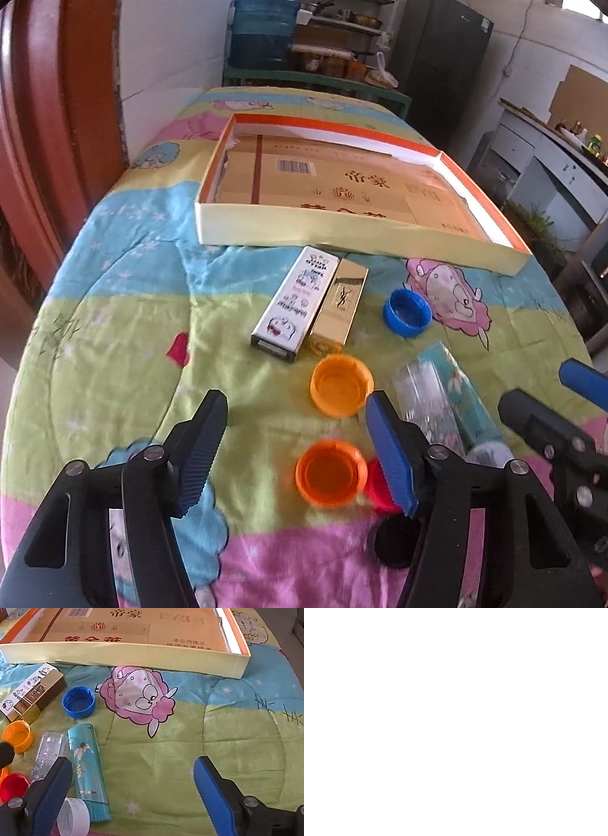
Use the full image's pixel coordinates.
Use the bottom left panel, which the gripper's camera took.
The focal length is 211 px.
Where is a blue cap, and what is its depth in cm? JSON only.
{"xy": [79, 702], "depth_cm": 19.6}
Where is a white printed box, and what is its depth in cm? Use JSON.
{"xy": [23, 691], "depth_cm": 19.9}
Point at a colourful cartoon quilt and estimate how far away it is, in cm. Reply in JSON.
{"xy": [204, 732], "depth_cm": 17.6}
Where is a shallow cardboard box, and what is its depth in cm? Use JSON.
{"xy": [122, 660], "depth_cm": 22.0}
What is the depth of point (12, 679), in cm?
22.5
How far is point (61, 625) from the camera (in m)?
0.284
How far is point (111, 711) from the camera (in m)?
0.192
